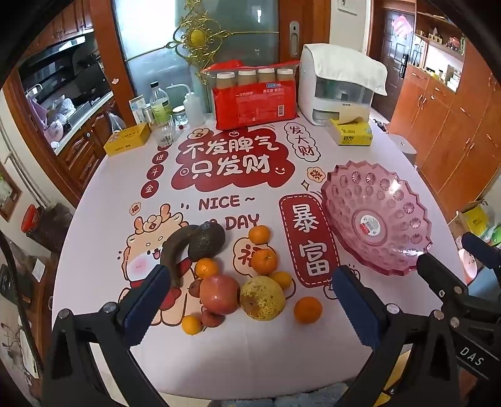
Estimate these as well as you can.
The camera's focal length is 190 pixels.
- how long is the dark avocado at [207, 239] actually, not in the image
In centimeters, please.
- ~8.3 centimeters.
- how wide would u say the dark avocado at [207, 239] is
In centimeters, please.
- ~5.8 centimeters.
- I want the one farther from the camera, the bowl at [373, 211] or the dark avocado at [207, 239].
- The bowl.
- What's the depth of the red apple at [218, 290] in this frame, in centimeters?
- ~26.4 centimeters.
